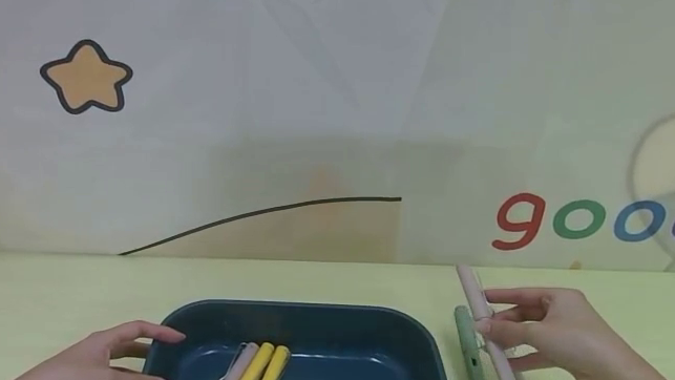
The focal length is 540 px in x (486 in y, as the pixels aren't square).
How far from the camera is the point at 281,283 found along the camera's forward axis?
0.61 metres

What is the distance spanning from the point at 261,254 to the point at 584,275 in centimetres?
39.2

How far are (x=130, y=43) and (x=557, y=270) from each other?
0.57 m

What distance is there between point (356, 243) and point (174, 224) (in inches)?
8.55

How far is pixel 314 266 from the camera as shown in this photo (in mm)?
640

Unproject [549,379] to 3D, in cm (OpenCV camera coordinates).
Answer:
(19.2, 19.5, 51.8)

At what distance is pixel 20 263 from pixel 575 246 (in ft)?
2.17

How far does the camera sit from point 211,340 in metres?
0.51

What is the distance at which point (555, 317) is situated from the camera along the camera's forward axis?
1.403 feet

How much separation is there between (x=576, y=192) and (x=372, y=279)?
253mm

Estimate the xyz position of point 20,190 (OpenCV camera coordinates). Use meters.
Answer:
(-0.352, 0.001, 0.561)

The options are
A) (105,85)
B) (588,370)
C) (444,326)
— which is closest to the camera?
(588,370)

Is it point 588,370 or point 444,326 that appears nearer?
point 588,370

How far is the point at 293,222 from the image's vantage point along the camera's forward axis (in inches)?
24.72

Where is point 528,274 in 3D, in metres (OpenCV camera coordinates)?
(0.230, 0.116, 0.690)

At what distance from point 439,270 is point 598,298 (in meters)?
0.20

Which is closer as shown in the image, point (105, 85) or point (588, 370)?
point (588, 370)

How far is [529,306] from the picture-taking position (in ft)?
1.52

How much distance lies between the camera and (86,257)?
619mm

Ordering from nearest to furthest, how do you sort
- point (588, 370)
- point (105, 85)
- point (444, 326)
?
point (588, 370)
point (105, 85)
point (444, 326)

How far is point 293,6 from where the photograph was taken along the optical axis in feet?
1.68

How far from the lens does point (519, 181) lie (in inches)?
24.80
